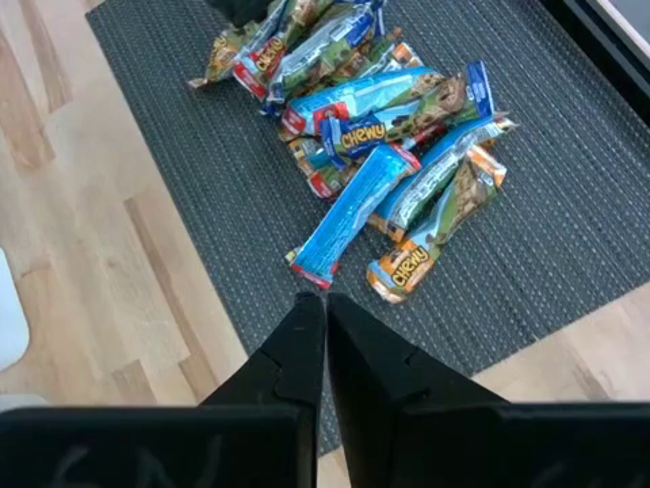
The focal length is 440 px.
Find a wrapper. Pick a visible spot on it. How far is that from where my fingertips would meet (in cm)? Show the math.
Where the fingertips would meet: pixel (330, 318), depth ≈ 10.9 cm
Wrapper: pixel (396, 273), depth ≈ 33.3 cm
Forward = object depth − fingertip depth = 33.3 − 10.9 = 22.4 cm
Right of the fingertips ≈ 7.1 cm
Down from the fingertips ≈ 0.4 cm
Total distance = √(forward² + right² + down²) = √(22.4² + 7.1² + 0.4²) = 23.5 cm
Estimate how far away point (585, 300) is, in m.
0.317
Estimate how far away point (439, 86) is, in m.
0.330
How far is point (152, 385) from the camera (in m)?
0.372
